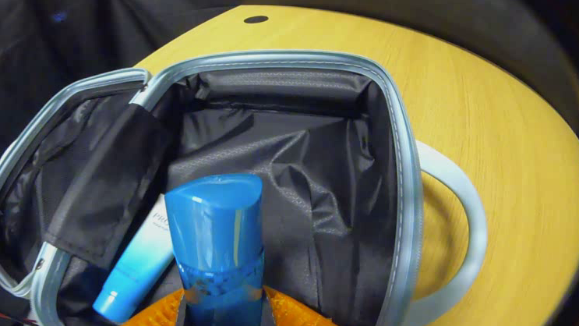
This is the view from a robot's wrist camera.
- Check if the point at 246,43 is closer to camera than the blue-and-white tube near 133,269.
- no
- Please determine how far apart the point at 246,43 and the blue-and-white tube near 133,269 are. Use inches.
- roughly 18.4in
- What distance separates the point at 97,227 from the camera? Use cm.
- 15.3cm, roughly.
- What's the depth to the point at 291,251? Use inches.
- It's roughly 7.5in from the lens.
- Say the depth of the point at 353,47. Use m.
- It's roughly 0.402m from the lens.
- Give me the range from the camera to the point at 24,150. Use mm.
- The camera is 205mm from the point at 24,150.
